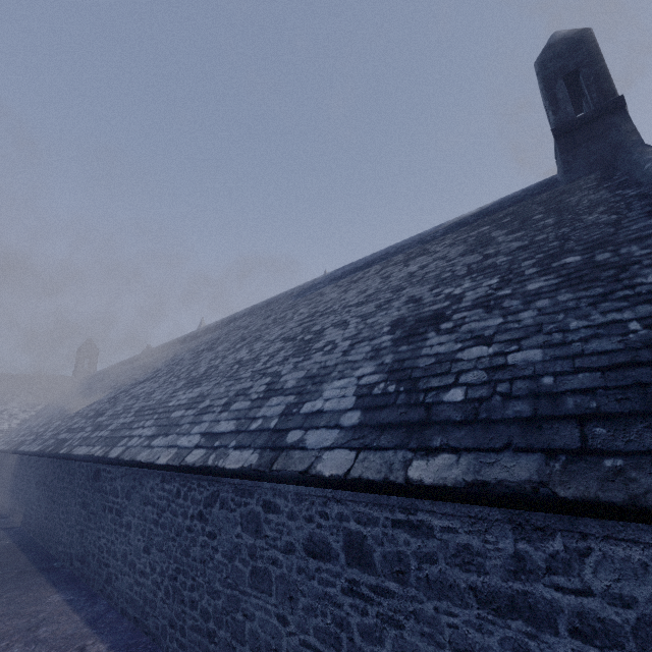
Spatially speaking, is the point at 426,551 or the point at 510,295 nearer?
the point at 426,551

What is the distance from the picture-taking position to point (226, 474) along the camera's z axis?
184 inches

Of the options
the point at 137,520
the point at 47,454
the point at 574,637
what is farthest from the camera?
the point at 47,454

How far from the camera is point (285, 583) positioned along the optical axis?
12.7ft

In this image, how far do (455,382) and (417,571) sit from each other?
6.11 feet

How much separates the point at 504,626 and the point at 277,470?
2525mm

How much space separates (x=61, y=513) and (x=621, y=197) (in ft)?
52.2

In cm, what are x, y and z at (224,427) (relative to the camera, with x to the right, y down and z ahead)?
(-183, 183, 589)

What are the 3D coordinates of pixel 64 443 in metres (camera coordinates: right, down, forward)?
(-9.26, 4.17, 11.55)

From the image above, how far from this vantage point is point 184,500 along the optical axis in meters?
5.59

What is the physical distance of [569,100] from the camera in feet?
25.8

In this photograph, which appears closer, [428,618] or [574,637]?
[574,637]

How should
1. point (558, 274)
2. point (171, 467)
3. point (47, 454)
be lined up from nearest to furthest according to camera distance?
point (558, 274) → point (171, 467) → point (47, 454)

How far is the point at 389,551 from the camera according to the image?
10.2 feet

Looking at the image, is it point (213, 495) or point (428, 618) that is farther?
point (213, 495)

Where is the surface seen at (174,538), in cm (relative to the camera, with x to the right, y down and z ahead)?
(-260, 365, 561)

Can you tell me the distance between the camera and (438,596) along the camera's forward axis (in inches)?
109

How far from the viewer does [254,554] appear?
169 inches

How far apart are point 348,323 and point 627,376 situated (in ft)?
15.8

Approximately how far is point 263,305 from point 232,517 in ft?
37.8

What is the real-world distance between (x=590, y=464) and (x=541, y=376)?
1.03 meters

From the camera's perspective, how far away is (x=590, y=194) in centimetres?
620

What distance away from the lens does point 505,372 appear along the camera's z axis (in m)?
3.45
